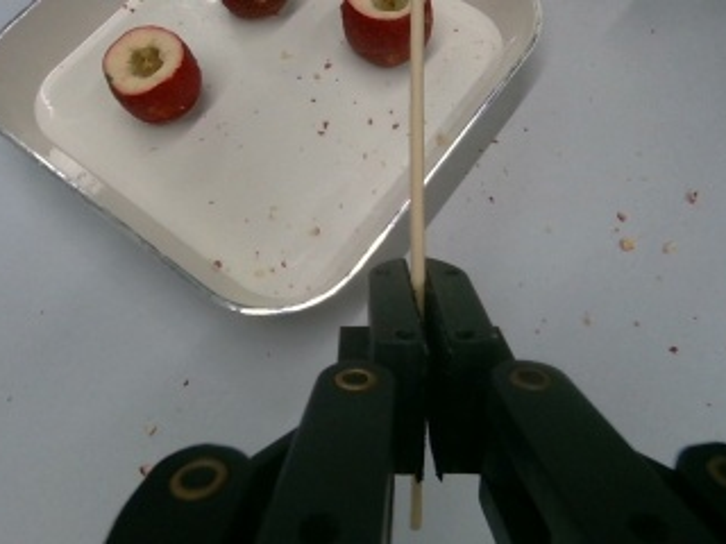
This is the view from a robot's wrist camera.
What is the distance between the camera and the spot at pixel 604,517? [m] -> around 0.047 meters
How far is the spot at pixel 529,320 from where the picture was taken? [m] -> around 0.149 meters
is the spot at pixel 468,125 nearer to camera compared to the spot at pixel 649,470
(Y/N) -> N
hey which is further back, the spot at pixel 252,443 or the spot at pixel 681,89 -> the spot at pixel 681,89
